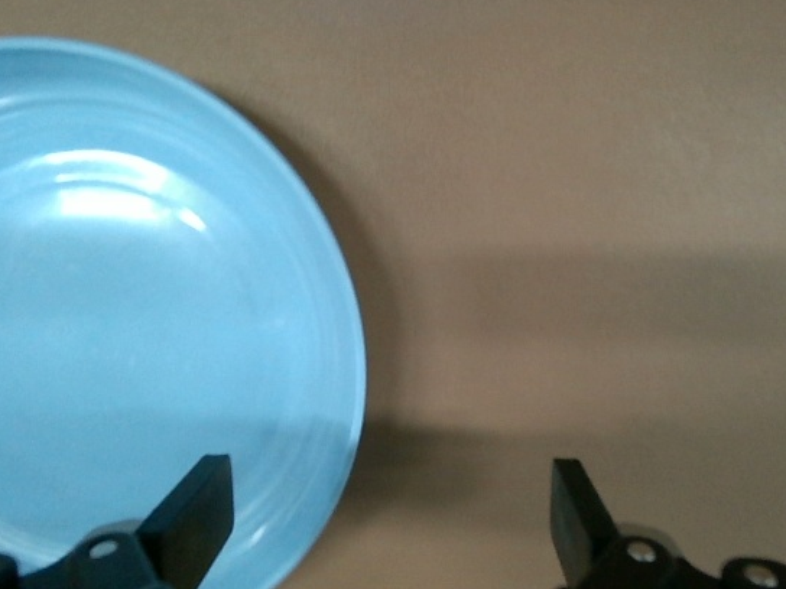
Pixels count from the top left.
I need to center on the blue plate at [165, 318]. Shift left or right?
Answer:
left
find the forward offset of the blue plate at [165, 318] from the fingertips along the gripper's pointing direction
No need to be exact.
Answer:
3 centimeters
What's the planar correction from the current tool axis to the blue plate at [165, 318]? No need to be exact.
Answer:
8 centimeters to the left / 4 centimeters up
